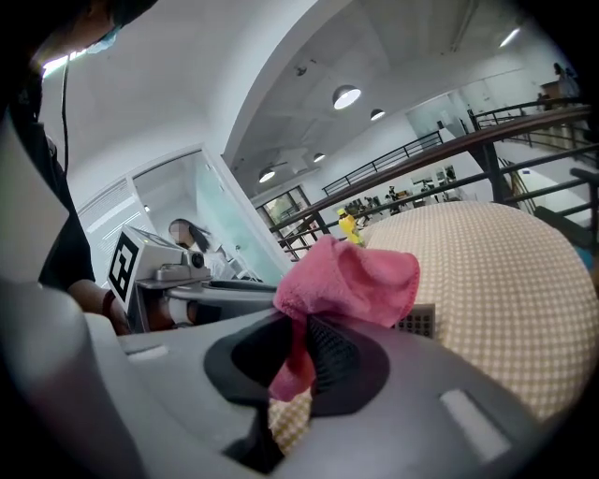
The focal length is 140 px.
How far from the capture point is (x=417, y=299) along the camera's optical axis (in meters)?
0.276

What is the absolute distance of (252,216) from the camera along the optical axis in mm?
1687

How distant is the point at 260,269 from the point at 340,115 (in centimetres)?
621.2

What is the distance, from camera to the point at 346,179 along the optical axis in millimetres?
6343

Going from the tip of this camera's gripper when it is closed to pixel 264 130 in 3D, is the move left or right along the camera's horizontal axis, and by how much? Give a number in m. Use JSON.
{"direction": "left", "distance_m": 1.095}

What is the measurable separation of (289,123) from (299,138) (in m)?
1.299

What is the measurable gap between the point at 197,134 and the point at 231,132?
1.998ft

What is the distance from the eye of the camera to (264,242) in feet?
5.713

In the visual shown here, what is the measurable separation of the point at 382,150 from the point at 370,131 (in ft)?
3.091

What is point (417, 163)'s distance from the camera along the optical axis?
59.9cm

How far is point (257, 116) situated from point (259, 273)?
375.4 centimetres

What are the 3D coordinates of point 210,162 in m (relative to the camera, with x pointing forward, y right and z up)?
(1.467, -1.159, 0.965)

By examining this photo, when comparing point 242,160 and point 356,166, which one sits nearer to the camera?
point 242,160

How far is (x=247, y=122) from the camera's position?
4.177 ft

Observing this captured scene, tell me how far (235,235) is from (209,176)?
39.03 inches

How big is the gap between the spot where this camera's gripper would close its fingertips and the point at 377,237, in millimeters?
666

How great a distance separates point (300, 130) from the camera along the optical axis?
4.485m

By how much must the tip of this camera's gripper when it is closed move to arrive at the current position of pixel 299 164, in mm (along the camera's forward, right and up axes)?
(4549, -73, 2698)

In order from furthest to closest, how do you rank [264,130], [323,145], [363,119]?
[323,145]
[363,119]
[264,130]

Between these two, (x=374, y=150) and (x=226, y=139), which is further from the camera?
(x=374, y=150)

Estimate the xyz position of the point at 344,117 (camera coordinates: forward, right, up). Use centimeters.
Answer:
(444.7, 168.6, 481.3)

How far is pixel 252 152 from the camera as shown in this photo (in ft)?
13.233

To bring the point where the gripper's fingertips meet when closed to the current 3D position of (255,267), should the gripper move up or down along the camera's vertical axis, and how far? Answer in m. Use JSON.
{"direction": "down", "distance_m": 0.448}

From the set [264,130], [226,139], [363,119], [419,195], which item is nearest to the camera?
[419,195]

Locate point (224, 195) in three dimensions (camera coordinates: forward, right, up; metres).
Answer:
(1.679, -1.026, 0.564)

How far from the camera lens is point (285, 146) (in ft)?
15.830

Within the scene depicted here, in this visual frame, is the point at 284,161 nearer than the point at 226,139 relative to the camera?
No
